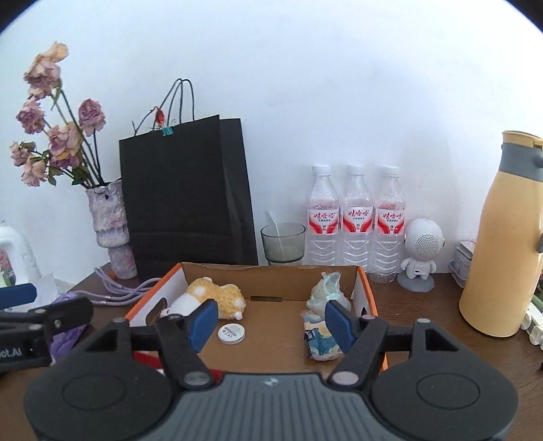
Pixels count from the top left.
> Checking: how far is the dark wooden table seen at (417, 302) from my camera right now, in centimetres? Just the number.
39.3
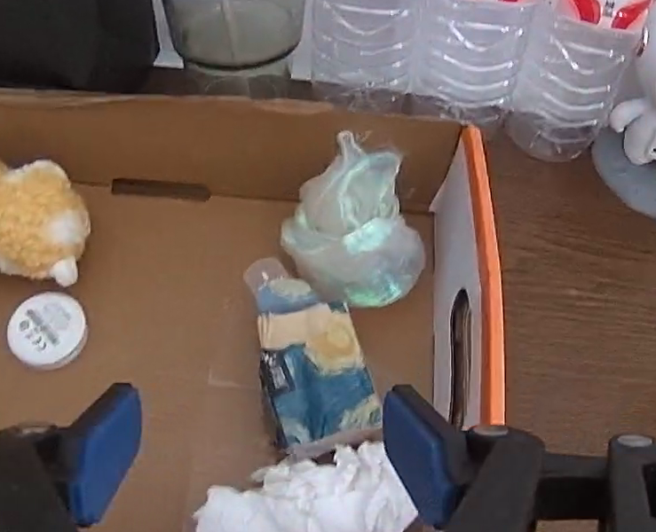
> Checking: how far is the surface at (400, 110) from my camera right now, in centimetres? Just the number.
38.5
